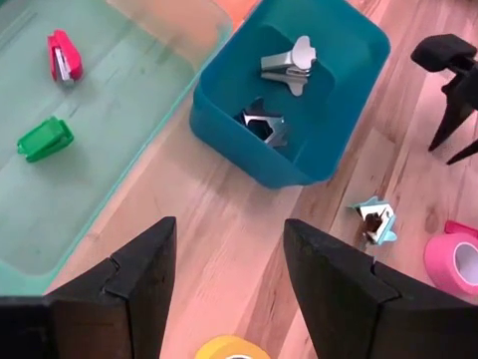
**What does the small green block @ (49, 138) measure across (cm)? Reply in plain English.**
Edge to edge, the small green block @ (49, 138) spans 2.2 centimeters.

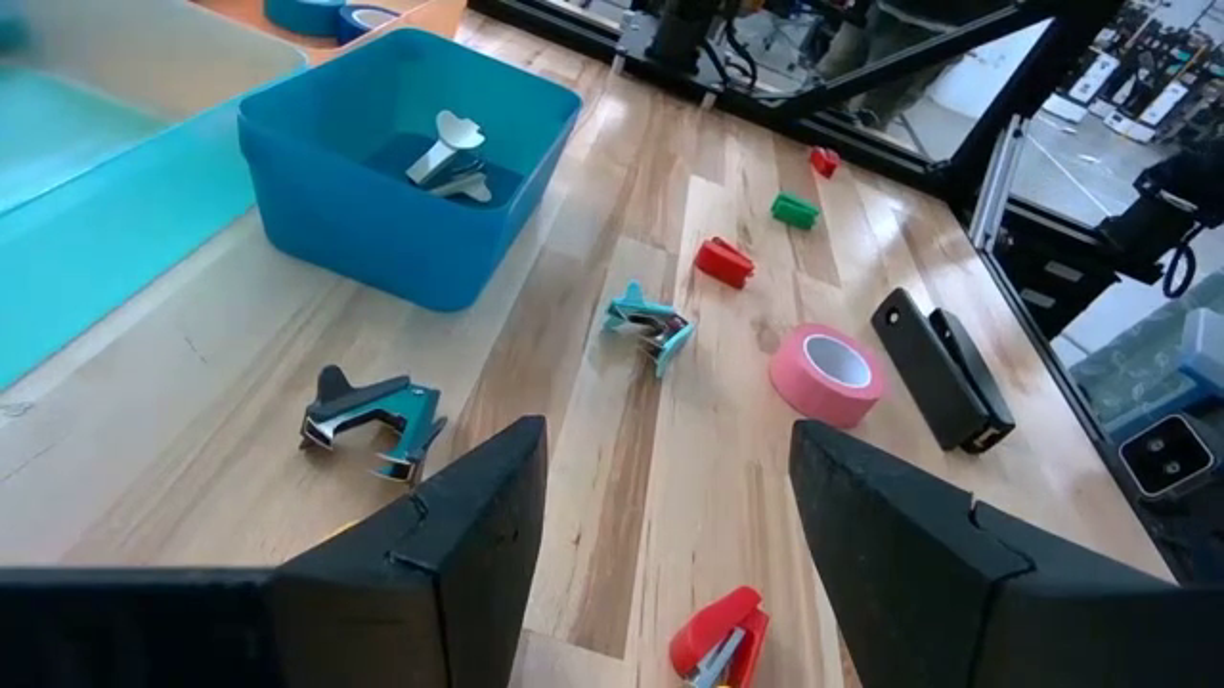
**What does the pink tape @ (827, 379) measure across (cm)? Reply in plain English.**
Edge to edge, the pink tape @ (827, 379) spans 6.0 centimeters.

